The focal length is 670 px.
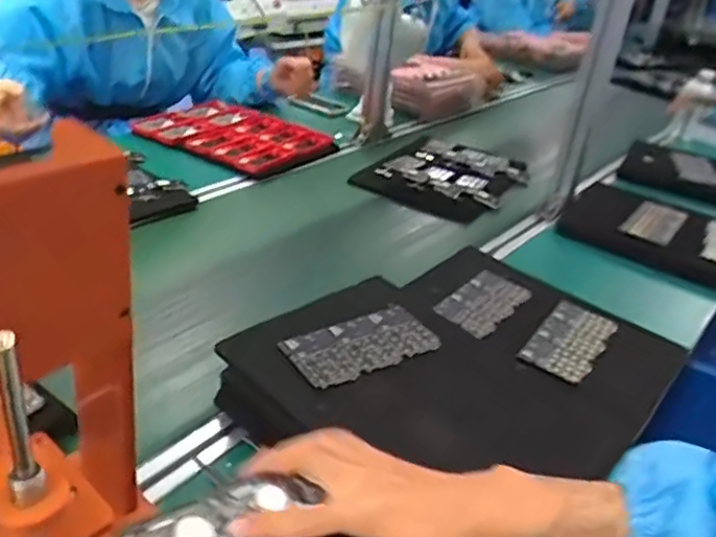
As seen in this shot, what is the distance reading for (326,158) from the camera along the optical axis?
1230 mm

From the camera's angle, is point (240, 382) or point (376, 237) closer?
point (240, 382)

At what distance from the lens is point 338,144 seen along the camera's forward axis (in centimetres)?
128.4

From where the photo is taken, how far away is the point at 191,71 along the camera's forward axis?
132.6 centimetres

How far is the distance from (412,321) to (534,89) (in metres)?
1.418

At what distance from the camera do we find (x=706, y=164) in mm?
1551

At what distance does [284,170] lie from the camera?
3.669 feet

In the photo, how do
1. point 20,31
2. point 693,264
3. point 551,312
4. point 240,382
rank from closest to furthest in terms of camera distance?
point 240,382
point 551,312
point 693,264
point 20,31

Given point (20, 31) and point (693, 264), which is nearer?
point (693, 264)

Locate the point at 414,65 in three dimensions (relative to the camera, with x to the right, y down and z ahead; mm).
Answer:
(125, -446, 1462)

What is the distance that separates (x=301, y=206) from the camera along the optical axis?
1158mm

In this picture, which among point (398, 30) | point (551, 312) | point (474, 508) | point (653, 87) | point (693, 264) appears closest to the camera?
point (474, 508)

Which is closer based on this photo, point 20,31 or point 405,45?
point 20,31

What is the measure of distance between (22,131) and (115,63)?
11.35 inches

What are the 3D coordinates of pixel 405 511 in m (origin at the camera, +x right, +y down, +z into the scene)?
(0.029, 0.146, 0.401)

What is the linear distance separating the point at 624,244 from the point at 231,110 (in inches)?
29.95

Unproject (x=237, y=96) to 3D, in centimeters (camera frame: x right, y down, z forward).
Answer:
(-24.6, -35.0, 135.7)

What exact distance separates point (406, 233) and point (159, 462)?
641 millimetres

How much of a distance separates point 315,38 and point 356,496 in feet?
5.687

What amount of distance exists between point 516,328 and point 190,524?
1.847 ft

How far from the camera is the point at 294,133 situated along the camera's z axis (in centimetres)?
123.1

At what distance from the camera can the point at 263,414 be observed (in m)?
0.629

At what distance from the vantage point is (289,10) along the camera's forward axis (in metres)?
1.789
